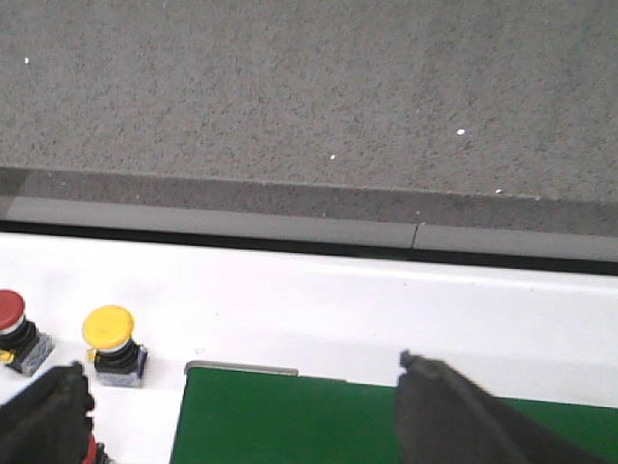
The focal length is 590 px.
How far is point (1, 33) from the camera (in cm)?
67.4
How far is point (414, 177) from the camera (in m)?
0.491
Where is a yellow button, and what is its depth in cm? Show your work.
Location: (109, 326)
Opposite edges: (84, 327), (133, 327)
Span in pixels = 133 - 84 = 49 px
Real span ≈ 3.7 cm
Distance from the camera = focal length * real span / span in pixels = 590 * 3.7 / 49 = 44.6 cm
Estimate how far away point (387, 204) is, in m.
0.497
